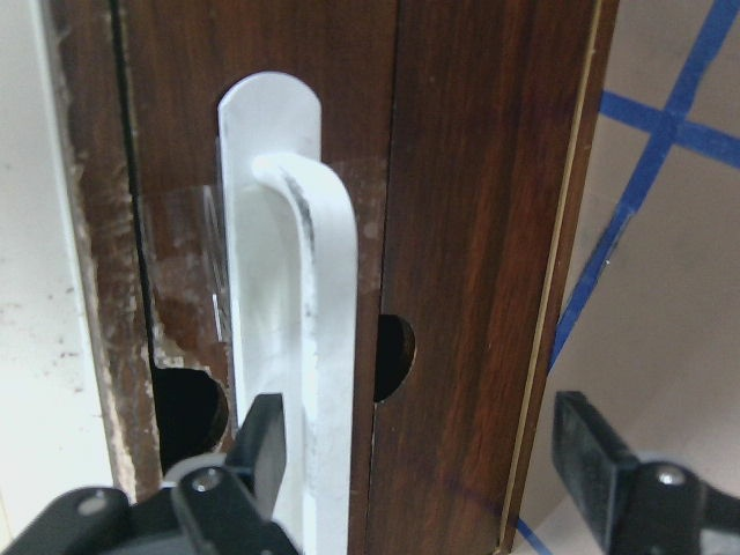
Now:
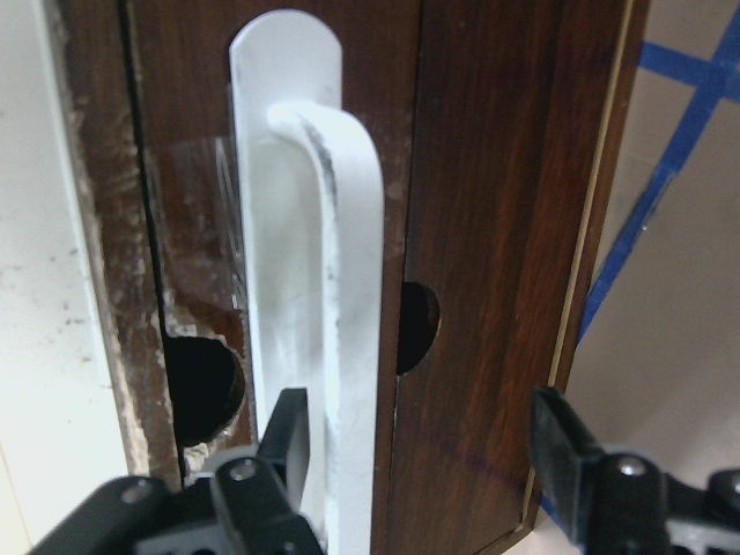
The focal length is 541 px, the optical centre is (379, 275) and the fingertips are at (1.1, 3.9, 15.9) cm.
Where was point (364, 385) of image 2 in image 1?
[340, 413]
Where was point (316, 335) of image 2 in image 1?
[295, 367]
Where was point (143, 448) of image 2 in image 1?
[131, 474]
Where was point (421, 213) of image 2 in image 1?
[396, 250]
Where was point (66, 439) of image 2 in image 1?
[57, 466]
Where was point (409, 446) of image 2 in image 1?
[387, 472]
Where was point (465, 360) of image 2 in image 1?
[440, 387]
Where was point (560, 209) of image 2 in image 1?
[528, 245]
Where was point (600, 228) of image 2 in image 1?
[567, 261]
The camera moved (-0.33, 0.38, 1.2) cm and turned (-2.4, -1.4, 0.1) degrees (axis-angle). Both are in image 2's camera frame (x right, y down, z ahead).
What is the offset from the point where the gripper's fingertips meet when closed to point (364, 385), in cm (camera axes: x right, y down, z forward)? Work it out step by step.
Match in image 1: (340, 413)
Lens distortion: small
With the camera's turn undone = (340, 413) rotated by (2.4, 1.4, -0.1) degrees = (354, 389)
Parallax in x = 354 - 364 = -10 px
Pixels from centre = 354 - 379 = -25 px
Depth = (focal length * move right - pixels from centre * move ahead) / parallax = (541 * (-0.33) - (-25) * 1.2) / (-10) = (-178.53 - (-30)) / (-10) = -148.53 / (-10) = 14.9 cm
Right of the camera = (x - centre x) * depth / focal length = (364 - 379) * 14.9 / 541 = -0.4 cm
Down from the camera = (y - centre y) * depth / focal length = (385 - 275) * 14.9 / 541 = 3.0 cm
Offset = (right, down, depth) - fingertips = (-0.4, 3.0, 14.9) - (1.1, 3.9, 15.9) = (-1.5, -0.9, -1.0) cm
If I closed now, would that point be between the fingertips? maybe
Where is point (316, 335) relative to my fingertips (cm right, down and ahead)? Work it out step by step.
Match in image 1: (295, 367)
Lens distortion: small
With the camera's turn undone = (295, 367) rotated by (2.4, 1.4, -0.1) degrees = (309, 344)
Parallax in y = 344 - 335 = 9 px, too small to triangulate
Depth by eye ~ 16.1 cm
Right of the camera = (x - centre x) * depth / focal length = (316 - 379) * 16.1 / 541 = -1.9 cm
Down from the camera = (y - centre y) * depth / focal length = (335 - 275) * 16.1 / 541 = 1.8 cm
Offset = (right, down, depth) - fingertips = (-1.9, 1.8, 16.1) - (1.1, 3.9, 15.9) = (-3.0, -2.1, 0.2) cm
If I closed now, would that point be between the fingertips? no
